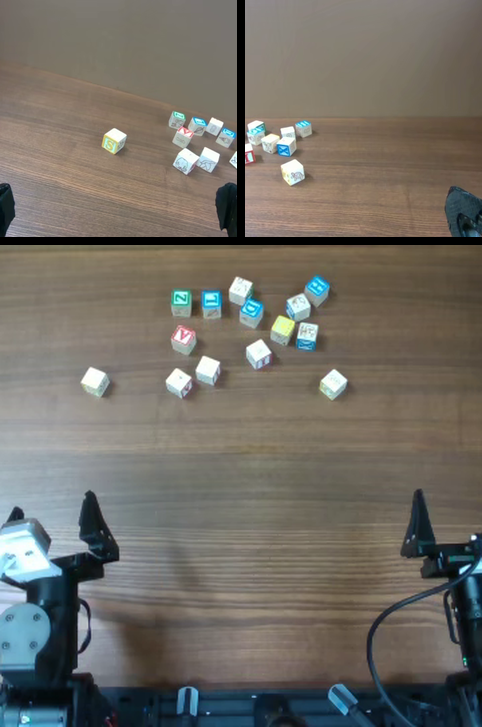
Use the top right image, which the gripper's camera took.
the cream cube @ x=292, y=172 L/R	left
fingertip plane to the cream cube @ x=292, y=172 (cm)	22.5
